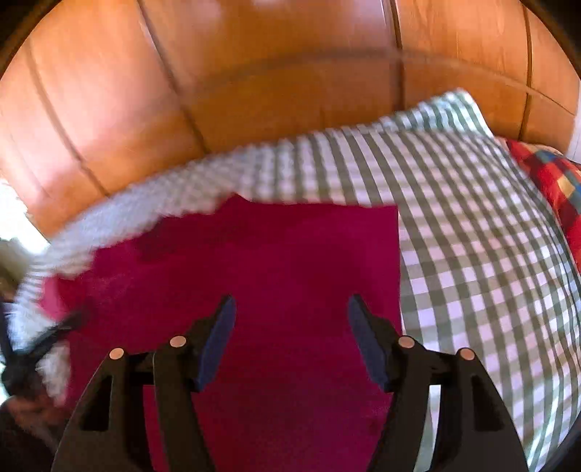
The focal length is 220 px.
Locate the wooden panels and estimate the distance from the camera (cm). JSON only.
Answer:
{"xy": [254, 90], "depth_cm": 32.1}

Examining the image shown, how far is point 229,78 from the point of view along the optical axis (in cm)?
29.8

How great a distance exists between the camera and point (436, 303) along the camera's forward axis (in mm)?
161

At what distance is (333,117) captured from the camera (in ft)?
1.181

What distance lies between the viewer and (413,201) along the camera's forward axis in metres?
0.233

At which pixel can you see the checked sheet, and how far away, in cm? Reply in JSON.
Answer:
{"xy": [472, 235], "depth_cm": 18.9}

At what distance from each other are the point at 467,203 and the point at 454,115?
23.7 cm

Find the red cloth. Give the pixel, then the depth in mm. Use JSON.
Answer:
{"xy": [290, 272], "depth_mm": 191}

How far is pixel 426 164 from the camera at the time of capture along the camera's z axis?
0.267 meters

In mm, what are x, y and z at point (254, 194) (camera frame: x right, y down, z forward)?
(-48, -64, 286)

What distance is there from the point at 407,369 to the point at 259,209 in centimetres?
21.5

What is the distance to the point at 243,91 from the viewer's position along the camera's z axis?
1.049 ft

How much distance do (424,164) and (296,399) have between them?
326 millimetres

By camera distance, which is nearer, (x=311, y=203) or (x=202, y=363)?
(x=202, y=363)

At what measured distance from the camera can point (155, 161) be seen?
42.1 cm

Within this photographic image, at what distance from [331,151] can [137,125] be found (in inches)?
16.02

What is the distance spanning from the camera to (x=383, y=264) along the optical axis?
7.47 inches

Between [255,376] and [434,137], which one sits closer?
[255,376]

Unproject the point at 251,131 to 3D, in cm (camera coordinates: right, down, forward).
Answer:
(-7.6, -21.4, 38.5)

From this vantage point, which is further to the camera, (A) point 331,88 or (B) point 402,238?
(A) point 331,88
